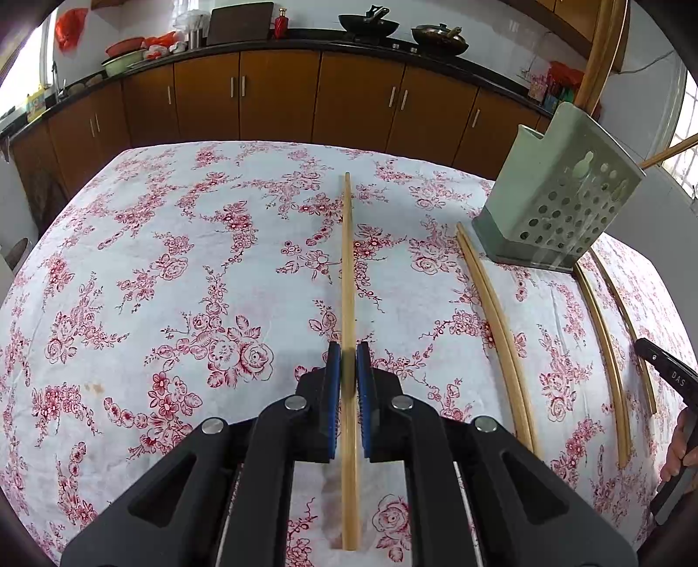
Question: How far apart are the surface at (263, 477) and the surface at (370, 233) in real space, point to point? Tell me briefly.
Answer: Looks like 6.5 inches.

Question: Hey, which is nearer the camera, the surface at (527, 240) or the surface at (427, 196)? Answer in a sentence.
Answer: That would be the surface at (527, 240).

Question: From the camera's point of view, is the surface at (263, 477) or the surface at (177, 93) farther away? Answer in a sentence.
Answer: I'd go with the surface at (177, 93).

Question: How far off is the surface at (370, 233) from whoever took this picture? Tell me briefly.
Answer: Close to 7.4 inches.

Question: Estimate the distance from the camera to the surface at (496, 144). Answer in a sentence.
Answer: It's 44.1 inches away.

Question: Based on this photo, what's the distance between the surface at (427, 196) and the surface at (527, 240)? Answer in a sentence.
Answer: That's roughly 4.0 inches.

